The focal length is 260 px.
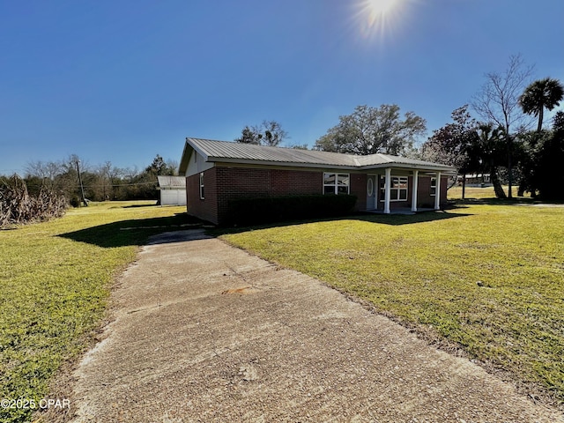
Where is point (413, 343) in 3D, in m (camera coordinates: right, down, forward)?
(1.28, 1.28, 2.48)

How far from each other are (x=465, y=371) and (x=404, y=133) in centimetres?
4023

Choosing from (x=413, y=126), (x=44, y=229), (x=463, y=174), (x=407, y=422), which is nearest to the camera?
(x=407, y=422)

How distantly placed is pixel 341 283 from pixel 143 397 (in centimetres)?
293

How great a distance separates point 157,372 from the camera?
7.07ft

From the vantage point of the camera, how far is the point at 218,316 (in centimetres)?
311

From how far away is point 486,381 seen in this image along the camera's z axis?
6.49 feet

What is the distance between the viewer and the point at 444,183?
71.3 feet

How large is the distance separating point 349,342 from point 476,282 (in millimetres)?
2738

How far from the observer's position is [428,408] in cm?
173

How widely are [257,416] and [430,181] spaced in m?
21.6

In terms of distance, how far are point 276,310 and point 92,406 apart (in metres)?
1.92

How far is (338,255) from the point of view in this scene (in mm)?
5699

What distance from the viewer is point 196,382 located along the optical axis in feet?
6.66

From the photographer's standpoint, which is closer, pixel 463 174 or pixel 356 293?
pixel 356 293

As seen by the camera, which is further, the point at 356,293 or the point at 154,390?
the point at 356,293

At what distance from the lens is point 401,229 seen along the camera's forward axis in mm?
8875

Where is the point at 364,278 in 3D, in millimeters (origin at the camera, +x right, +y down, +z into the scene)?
(1353, 1107, 4199)

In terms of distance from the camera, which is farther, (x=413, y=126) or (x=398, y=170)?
(x=413, y=126)

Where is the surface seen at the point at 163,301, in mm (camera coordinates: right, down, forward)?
(-1669, 1272, 3600)

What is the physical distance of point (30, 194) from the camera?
15281 mm

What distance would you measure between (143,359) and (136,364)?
0.07 meters

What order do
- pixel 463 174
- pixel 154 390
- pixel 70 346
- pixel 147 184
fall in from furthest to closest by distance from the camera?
pixel 147 184, pixel 463 174, pixel 70 346, pixel 154 390
